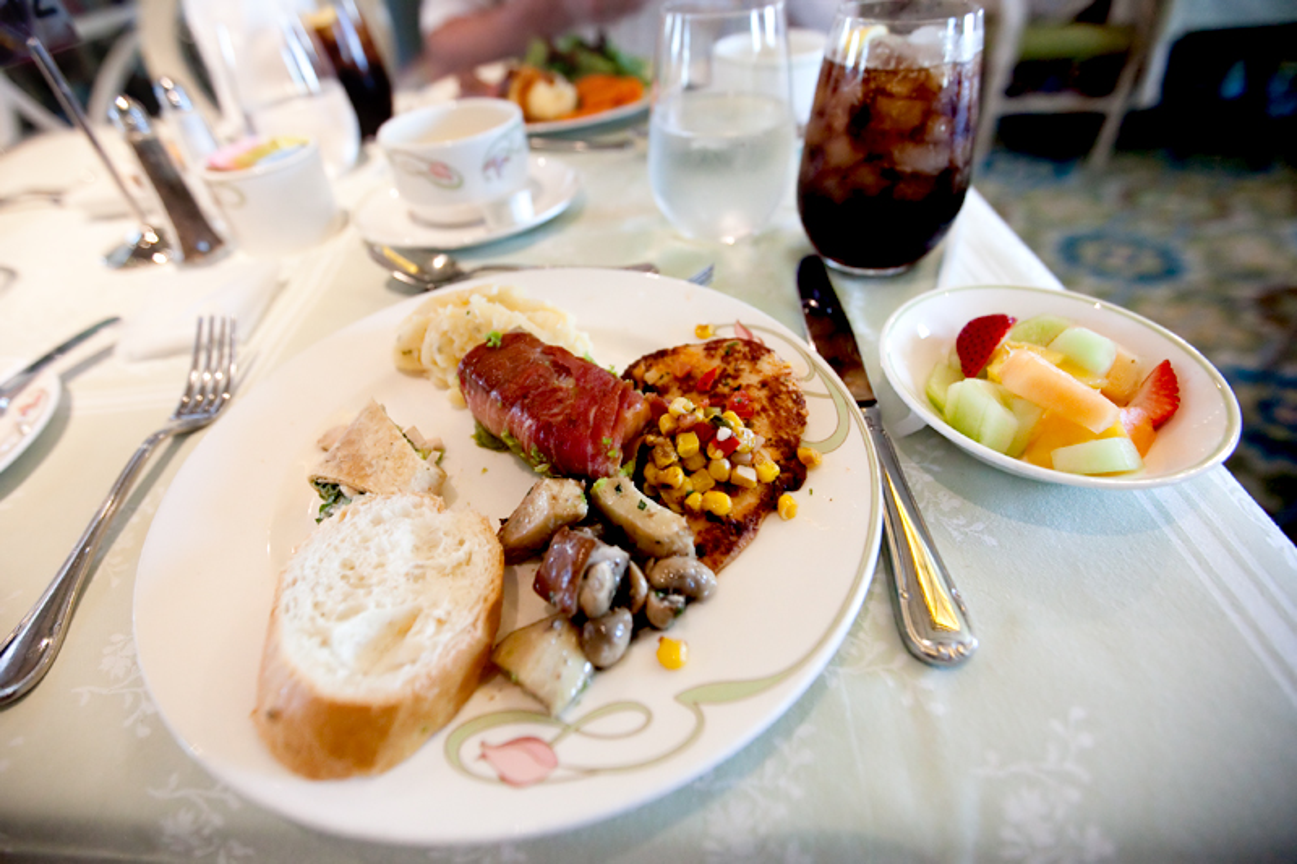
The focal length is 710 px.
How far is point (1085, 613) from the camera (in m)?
0.237
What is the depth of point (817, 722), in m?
0.221
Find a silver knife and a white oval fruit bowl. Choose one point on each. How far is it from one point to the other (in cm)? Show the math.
Silver knife: at (902, 514), depth ≈ 26.5 cm
White oval fruit bowl: at (1125, 328), depth ≈ 30.3 cm
Offset across the image ≈ 13.2 cm
Depth offset = 30.3 − 26.5 = 3.8 cm
Straight-line distance = √(offset across the image² + depth offset²) = √(13.2² + 3.8²) = 13.7 cm
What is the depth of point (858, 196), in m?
0.358
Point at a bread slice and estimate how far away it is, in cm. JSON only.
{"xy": [376, 633], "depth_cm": 23.6}
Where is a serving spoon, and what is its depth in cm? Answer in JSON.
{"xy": [446, 266], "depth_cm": 43.4}
